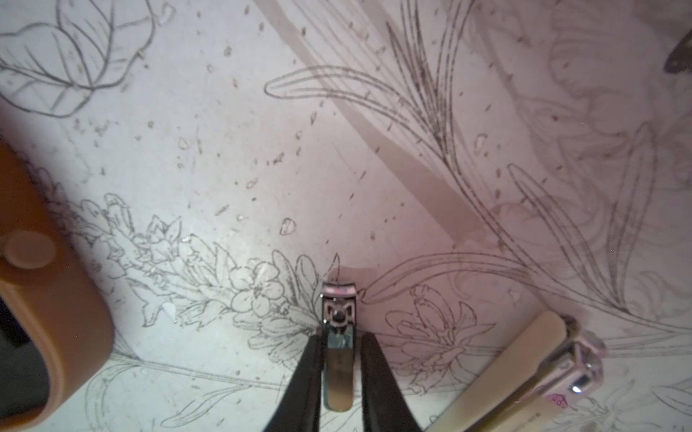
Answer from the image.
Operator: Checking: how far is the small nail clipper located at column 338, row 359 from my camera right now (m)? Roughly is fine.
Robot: 0.09 m.
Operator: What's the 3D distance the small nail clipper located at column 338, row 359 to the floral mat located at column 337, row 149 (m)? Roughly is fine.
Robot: 0.07 m.
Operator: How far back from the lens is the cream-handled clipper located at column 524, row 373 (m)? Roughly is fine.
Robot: 0.09 m.
